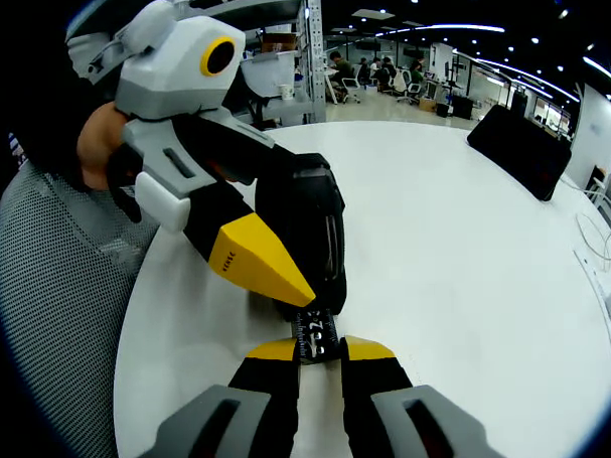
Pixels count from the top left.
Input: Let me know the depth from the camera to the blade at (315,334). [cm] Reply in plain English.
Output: The blade at (315,334) sits 11.5 centimetres from the camera.
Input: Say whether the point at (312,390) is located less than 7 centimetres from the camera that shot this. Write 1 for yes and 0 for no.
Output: 0
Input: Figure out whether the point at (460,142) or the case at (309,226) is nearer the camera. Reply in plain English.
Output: In the comparison between the case at (309,226) and the point at (460,142), the closer to the camera is the case at (309,226).
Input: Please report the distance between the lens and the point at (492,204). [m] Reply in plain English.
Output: Relative to the camera, the point at (492,204) sits at a depth of 0.198 metres.
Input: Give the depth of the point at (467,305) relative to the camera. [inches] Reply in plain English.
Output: The camera is separated from the point at (467,305) by 4.7 inches.
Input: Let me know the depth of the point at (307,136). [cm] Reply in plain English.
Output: In this image, the depth of the point at (307,136) is roughly 37.2 centimetres.
